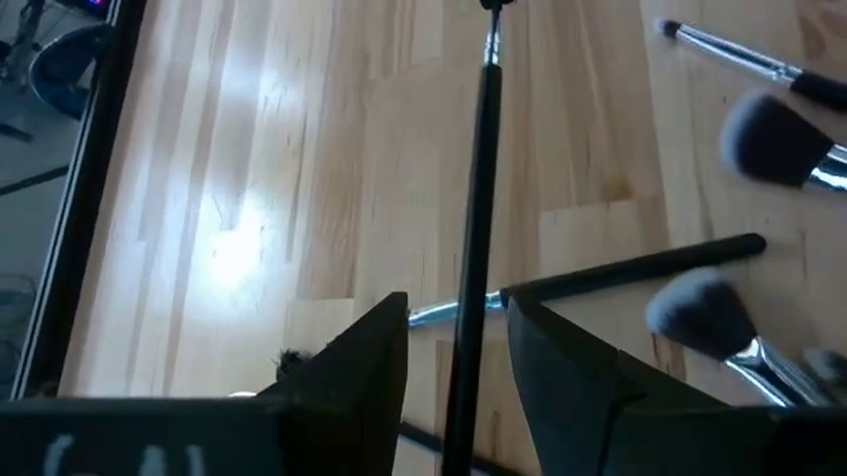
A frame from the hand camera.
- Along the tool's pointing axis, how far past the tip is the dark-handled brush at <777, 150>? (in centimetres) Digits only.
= 3.0
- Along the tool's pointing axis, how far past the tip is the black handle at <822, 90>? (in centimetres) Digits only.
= 3.6
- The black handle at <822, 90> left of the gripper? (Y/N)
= N
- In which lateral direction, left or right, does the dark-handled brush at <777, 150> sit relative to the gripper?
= right
